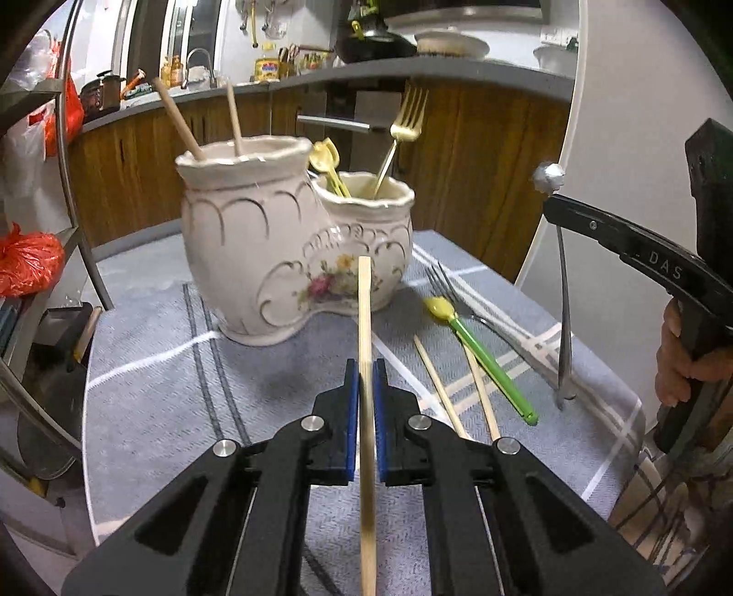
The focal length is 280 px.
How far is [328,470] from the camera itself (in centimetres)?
6.5

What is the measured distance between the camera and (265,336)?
7.52 inches

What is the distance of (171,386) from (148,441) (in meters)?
0.045

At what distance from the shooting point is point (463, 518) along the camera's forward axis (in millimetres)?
44

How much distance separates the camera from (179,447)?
0.406 feet

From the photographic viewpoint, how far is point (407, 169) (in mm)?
605

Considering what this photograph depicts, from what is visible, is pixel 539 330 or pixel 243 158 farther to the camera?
pixel 539 330

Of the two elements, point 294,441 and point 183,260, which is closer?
point 294,441

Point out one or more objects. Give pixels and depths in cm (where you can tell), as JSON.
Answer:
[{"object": "round table", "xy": [151, 404], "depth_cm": 13.9}, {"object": "steel fork", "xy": [463, 303], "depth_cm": 25.9}, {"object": "spoon", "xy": [562, 294]}, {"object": "wooden chopstick", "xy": [365, 321], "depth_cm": 14.6}, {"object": "gold fork", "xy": [403, 124]}, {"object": "green-handled fork", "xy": [481, 358], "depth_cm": 20.1}]

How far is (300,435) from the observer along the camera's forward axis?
73 mm

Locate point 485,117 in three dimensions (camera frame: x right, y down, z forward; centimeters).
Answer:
(21.9, -33.0, 39.4)

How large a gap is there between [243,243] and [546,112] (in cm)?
46.6

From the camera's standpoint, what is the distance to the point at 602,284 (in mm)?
245

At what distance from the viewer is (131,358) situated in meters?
0.162

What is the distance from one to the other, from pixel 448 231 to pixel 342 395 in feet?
1.778

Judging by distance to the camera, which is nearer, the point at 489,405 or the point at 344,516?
the point at 344,516

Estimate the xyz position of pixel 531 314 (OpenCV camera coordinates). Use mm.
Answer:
(175, 15, 256)

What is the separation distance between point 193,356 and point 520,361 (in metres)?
0.257
